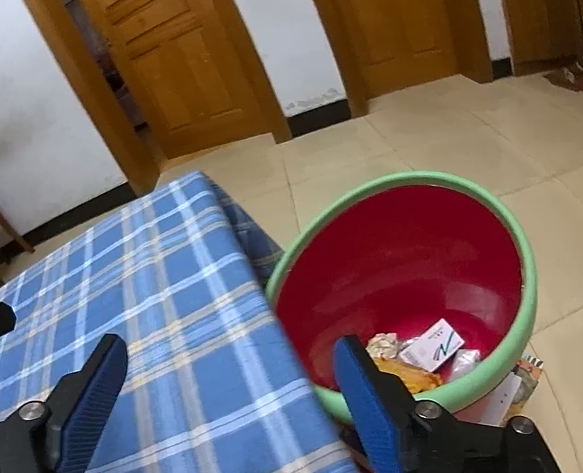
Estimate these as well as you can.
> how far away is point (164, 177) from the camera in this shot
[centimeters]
210
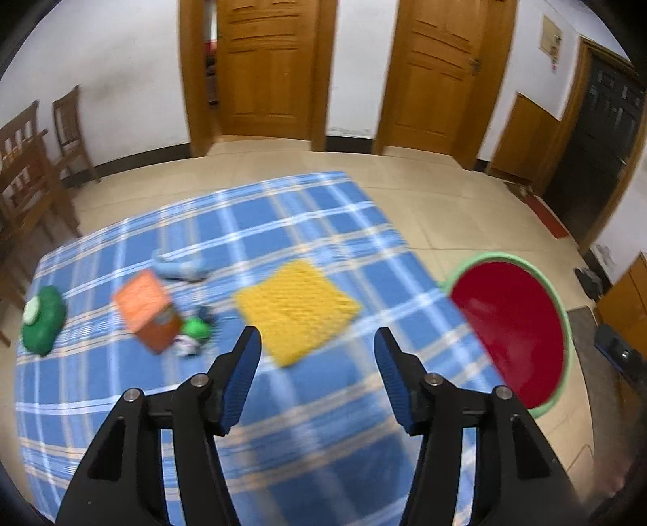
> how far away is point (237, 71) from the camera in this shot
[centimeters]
138
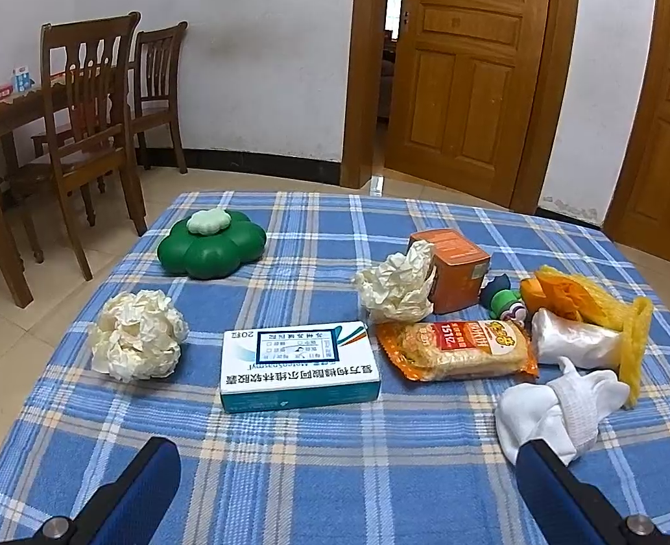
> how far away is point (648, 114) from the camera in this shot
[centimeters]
130
